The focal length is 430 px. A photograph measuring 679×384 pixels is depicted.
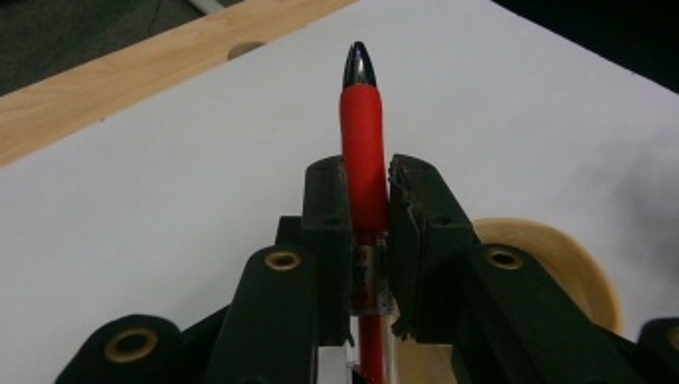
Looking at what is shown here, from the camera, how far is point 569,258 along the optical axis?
19.3 cm

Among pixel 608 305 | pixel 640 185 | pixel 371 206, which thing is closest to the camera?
pixel 371 206

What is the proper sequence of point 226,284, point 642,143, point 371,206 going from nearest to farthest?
point 371,206, point 226,284, point 642,143

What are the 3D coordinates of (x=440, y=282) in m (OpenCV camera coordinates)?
(0.018, 0.016, 0.076)

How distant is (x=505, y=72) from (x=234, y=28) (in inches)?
10.53

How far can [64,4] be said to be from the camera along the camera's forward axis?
1.450 metres

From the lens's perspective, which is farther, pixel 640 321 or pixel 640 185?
pixel 640 185

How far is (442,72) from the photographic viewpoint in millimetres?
387

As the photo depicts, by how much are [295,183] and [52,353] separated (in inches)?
6.47

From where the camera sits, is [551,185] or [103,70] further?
[103,70]

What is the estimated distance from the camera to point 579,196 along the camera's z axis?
1.033ft

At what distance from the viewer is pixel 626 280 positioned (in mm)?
277

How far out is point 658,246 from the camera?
29.6cm

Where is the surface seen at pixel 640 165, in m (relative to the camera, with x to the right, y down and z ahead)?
(0.237, -0.021, 0.344)

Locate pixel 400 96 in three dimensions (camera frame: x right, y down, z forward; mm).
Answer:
(51, -81, 360)

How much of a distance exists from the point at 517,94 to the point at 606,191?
4.40 inches

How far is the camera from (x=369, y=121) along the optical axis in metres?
0.096

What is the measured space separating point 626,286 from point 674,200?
0.326 ft

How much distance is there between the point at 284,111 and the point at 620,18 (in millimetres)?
628

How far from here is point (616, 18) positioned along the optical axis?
0.678m

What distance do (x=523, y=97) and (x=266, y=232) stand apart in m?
0.258

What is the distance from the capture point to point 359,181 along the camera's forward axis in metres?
0.096

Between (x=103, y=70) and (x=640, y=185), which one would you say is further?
(x=103, y=70)
